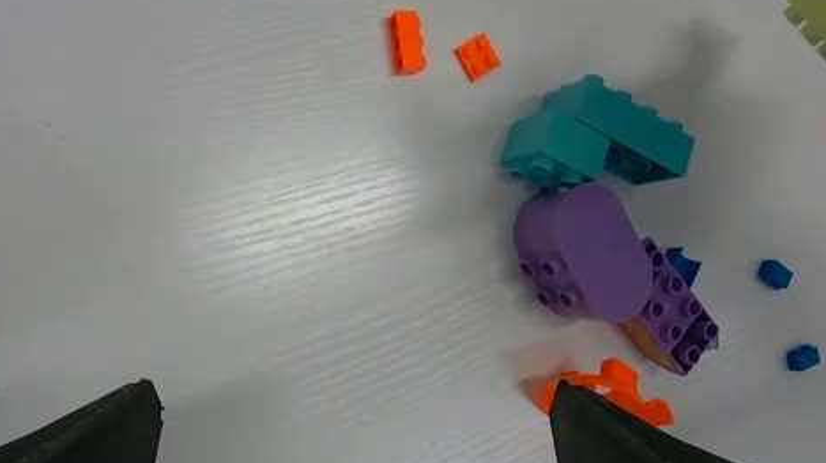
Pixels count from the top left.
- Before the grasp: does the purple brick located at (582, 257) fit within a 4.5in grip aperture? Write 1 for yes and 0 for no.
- 1
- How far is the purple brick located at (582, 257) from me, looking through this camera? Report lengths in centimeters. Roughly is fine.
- roughly 29cm
